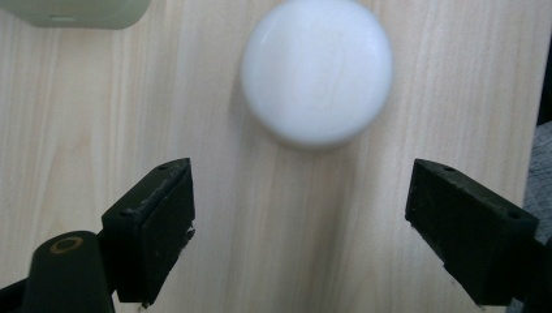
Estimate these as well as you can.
So how far is the spot at x=202, y=114 from the pale green tray at x=78, y=12? Round it.
Answer: 0.08 m
How far do you reckon the spot at x=387, y=118 is from the spot at x=400, y=235? Round it.
Answer: 0.06 m
At what distance from the camera does the spot at x=52, y=172 appear? Round it.
Answer: 0.17 m
the depth at the pale green tray at x=78, y=12? Round it.
Answer: 0.14 m
